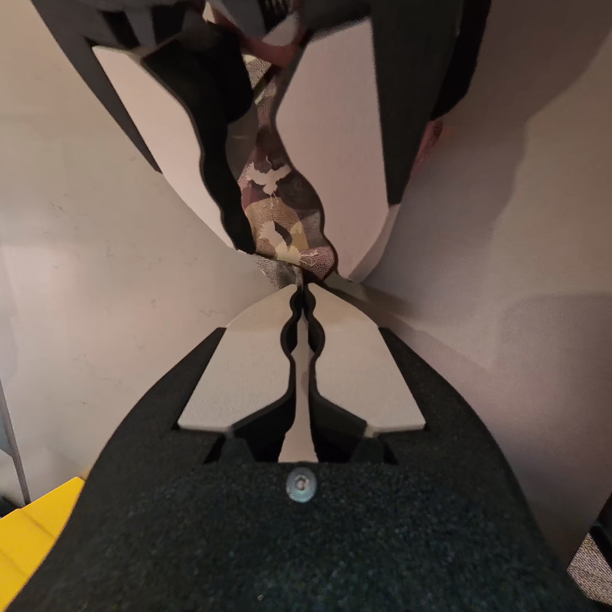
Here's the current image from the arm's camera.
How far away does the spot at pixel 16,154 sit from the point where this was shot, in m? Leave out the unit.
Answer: 0.222
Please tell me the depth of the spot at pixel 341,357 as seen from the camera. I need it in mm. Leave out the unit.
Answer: 82
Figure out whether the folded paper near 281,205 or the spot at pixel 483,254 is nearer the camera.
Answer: spot at pixel 483,254
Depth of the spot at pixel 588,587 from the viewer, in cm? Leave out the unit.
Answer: 12.0
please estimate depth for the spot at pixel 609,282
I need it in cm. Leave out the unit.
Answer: 9.7
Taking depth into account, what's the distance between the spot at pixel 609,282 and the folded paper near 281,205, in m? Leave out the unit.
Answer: 0.143
